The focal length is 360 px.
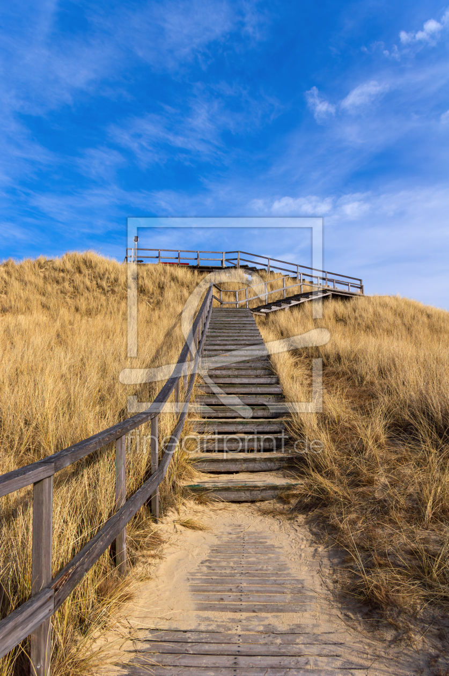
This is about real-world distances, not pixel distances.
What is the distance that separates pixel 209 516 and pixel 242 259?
19.9 meters

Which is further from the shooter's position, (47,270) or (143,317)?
(47,270)

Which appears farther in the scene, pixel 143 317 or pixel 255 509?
pixel 143 317

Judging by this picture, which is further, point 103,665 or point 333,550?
point 333,550

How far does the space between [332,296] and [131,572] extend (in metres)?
19.1

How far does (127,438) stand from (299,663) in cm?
278

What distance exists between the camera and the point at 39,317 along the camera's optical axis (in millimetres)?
11688

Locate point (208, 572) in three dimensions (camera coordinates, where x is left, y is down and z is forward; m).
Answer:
(0.15, 2.12, 3.21)

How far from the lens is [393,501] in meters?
3.68

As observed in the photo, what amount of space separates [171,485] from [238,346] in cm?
557

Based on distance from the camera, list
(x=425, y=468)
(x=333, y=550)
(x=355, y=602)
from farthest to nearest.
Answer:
(x=425, y=468) > (x=333, y=550) > (x=355, y=602)

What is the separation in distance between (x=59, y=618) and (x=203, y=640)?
0.94 meters

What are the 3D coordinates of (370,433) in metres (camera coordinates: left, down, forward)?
(-2.07, 1.34, 5.02)

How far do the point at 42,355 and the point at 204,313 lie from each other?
5210 mm

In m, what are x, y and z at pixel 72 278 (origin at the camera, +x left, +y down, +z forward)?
(7.48, -2.92, 17.52)

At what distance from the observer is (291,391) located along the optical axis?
675cm

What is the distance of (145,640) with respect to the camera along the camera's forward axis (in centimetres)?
236

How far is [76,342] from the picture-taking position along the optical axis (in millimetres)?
8766

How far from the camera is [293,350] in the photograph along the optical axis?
10.4 m

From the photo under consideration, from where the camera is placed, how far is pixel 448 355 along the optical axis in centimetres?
759

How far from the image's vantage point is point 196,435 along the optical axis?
5.67m

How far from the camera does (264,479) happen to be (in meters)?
5.00

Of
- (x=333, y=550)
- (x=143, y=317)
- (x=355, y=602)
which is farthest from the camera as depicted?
(x=143, y=317)
